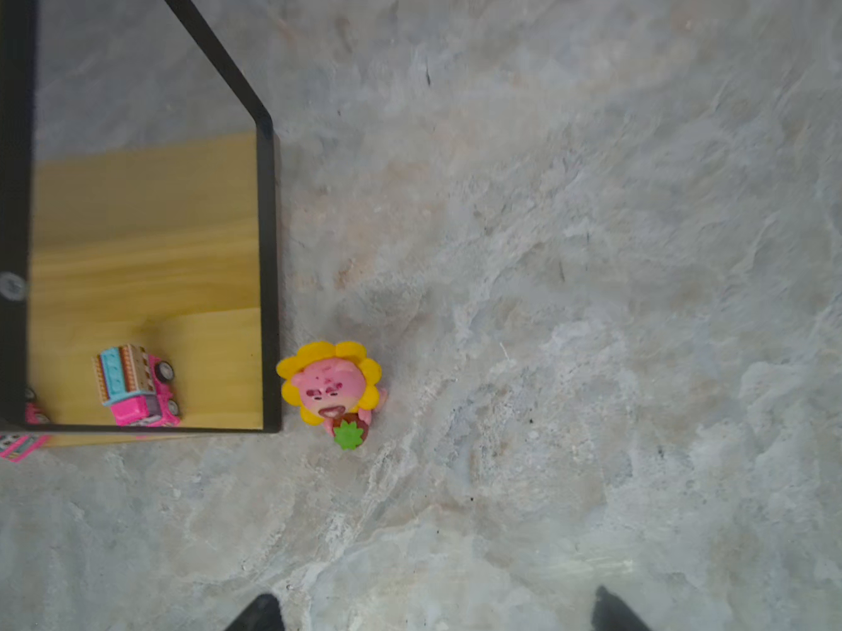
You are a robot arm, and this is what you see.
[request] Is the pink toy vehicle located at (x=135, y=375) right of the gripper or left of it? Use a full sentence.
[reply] With the gripper as reference, the pink toy vehicle located at (x=135, y=375) sits to the left.
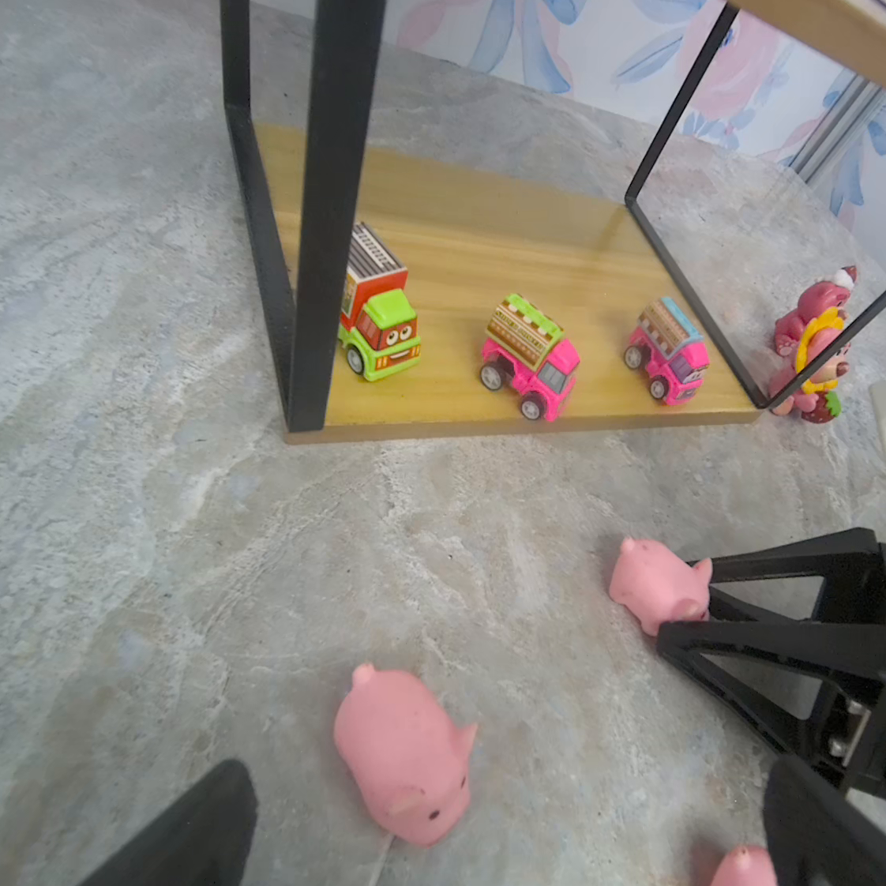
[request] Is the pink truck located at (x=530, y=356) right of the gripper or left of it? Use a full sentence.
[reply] With the gripper as reference, the pink truck located at (x=530, y=356) sits to the right.
